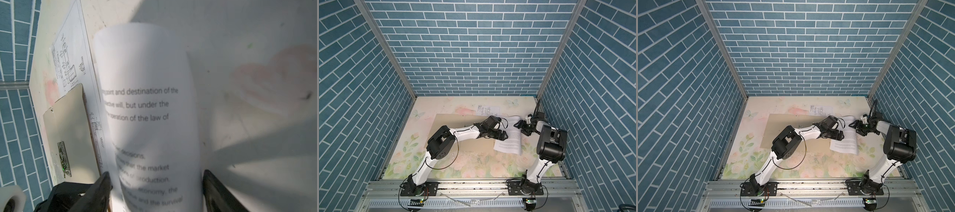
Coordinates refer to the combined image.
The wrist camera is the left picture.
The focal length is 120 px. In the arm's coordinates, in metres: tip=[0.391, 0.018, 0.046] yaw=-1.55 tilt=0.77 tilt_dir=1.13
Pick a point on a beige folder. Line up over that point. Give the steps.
Beige folder: pixel (66, 124)
Spot straight below the gripper: (152, 177)
Error right in the image ≈ -0.322 m
Error up in the image ≈ -0.029 m (measured in the arm's xy plane; from this camera angle, the point appears above the landing spot)
Image right, in the arm's axes = (cos(yaw), sin(yaw)) = (cos(-1.55), sin(-1.55)) = (0.021, -1.000)
Image up, in the arm's axes = (-sin(yaw), cos(yaw)) = (1.000, 0.021)
Move = error right · image right + error up · image up = -0.322 · (0.021, -1.000) + (-0.029) · (1.000, 0.021) = (-0.036, 0.321) m
Goal = tip + move = (0.391, 0.018) + (-0.036, 0.321) = (0.355, 0.339) m
Distance to move = √((-0.036)² + 0.321²) = 0.323 m
Lined up before the move (within 0.02 m)? 0.323 ≥ 0.02, so no
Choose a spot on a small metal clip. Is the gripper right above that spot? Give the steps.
Small metal clip: pixel (64, 158)
Spot straight below the gripper: (152, 177)
Error right in the image ≈ -0.375 m
Error up in the image ≈ -0.139 m (measured in the arm's xy plane; from this camera angle, the point appears above the landing spot)
Image right, in the arm's axes = (cos(yaw), sin(yaw)) = (cos(-1.55), sin(-1.55)) = (0.021, -1.000)
Image up, in the arm's axes = (-sin(yaw), cos(yaw)) = (1.000, 0.021)
Move = error right · image right + error up · image up = -0.375 · (0.021, -1.000) + (-0.139) · (1.000, 0.021) = (-0.147, 0.372) m
Goal = tip + move = (0.391, 0.018) + (-0.147, 0.372) = (0.244, 0.390) m
Distance to move = √((-0.147)² + 0.372²) = 0.400 m
Lined up (within 0.02 m)? 0.400 ≥ 0.02, so no
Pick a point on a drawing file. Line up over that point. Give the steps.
Drawing file: pixel (68, 62)
Spot straight below the gripper: (152, 177)
Error right in the image ≈ -0.260 m
Error up in the image ≈ 0.108 m
Image right, in the arm's axes = (cos(yaw), sin(yaw)) = (cos(-1.55), sin(-1.55)) = (0.021, -1.000)
Image up, in the arm's axes = (-sin(yaw), cos(yaw)) = (1.000, 0.021)
Move = error right · image right + error up · image up = -0.260 · (0.021, -1.000) + 0.108 · (1.000, 0.021) = (0.103, 0.262) m
Goal = tip + move = (0.391, 0.018) + (0.103, 0.262) = (0.494, 0.280) m
Distance to move = √(0.103² + 0.262²) = 0.282 m
Lined up before the move (within 0.02 m)? 0.282 ≥ 0.02, so no
